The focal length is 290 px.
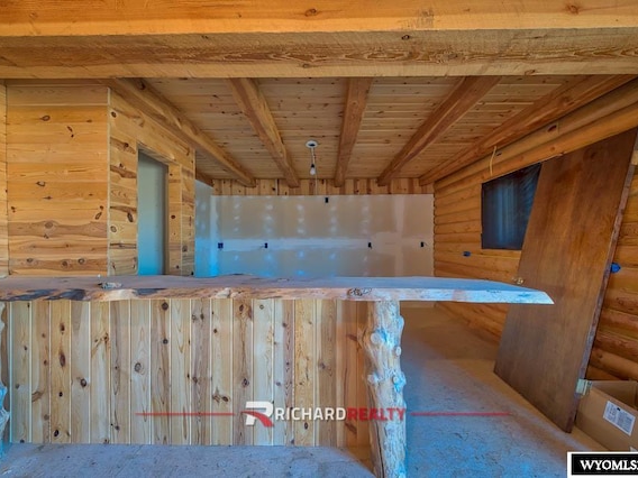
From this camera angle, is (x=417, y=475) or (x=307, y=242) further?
(x=307, y=242)

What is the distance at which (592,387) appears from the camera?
188 cm

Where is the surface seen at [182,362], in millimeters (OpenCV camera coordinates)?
(-846, 771, 1834)

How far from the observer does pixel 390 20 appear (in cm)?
109

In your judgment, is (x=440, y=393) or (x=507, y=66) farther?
(x=440, y=393)

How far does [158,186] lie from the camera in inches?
119

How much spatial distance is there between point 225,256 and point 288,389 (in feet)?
13.0

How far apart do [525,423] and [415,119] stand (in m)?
2.52

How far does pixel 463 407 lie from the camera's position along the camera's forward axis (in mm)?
2205

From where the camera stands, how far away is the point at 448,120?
2.43 metres

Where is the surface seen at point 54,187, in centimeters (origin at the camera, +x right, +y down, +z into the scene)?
(-164, -32, 184)

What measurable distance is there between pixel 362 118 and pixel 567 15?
1.57 metres

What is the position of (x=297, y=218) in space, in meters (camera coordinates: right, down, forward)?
(-0.40, -0.38, 5.40)

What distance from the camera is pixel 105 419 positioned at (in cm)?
184

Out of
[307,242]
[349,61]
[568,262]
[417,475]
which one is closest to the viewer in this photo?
[349,61]

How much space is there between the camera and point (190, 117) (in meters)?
2.62

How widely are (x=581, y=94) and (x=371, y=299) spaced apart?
2093mm

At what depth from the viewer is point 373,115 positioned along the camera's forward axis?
8.47 ft

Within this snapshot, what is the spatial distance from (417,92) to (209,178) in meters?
4.07

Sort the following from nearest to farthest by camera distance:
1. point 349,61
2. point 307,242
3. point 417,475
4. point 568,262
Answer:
1. point 349,61
2. point 417,475
3. point 568,262
4. point 307,242

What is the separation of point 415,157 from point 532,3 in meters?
2.79

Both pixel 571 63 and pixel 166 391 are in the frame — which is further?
pixel 166 391

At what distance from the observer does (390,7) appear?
1.09 metres
